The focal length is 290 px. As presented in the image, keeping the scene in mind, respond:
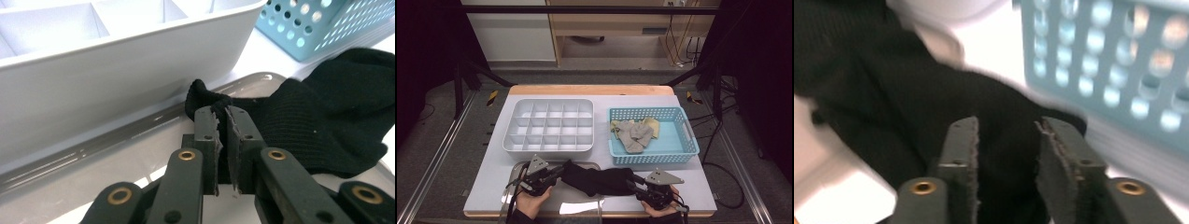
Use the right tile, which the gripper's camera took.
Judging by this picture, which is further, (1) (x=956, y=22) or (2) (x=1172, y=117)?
(1) (x=956, y=22)

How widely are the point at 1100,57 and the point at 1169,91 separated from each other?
3.4 cm

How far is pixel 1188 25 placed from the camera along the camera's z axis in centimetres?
11.0

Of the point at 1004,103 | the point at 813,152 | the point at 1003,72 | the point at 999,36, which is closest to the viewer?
the point at 1004,103

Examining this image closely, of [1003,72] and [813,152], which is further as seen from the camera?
[1003,72]

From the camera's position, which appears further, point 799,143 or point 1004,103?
point 799,143

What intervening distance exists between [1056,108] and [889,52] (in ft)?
0.359

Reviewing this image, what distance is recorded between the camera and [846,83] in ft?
0.562

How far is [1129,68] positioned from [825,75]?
0.566ft

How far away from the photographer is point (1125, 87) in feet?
0.484

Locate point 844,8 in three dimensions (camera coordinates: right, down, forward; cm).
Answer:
(-10.9, -7.7, 21.4)

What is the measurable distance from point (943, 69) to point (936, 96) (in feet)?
0.064

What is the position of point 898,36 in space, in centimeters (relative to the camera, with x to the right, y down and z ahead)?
(-6.1, -4.9, 19.1)

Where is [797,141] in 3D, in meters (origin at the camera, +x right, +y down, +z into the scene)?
(-0.125, 0.019, 0.181)

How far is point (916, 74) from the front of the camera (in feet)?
0.541

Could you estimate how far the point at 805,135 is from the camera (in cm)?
18.4

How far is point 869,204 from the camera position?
0.150m

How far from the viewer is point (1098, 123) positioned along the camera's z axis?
17.2 cm

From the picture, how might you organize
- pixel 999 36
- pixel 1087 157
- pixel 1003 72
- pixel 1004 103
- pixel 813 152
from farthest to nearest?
1. pixel 999 36
2. pixel 1003 72
3. pixel 813 152
4. pixel 1004 103
5. pixel 1087 157

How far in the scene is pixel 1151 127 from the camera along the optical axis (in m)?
0.153

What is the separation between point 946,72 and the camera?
0.164m

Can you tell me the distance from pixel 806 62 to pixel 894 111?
0.072 metres

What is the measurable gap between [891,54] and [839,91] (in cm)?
3.8
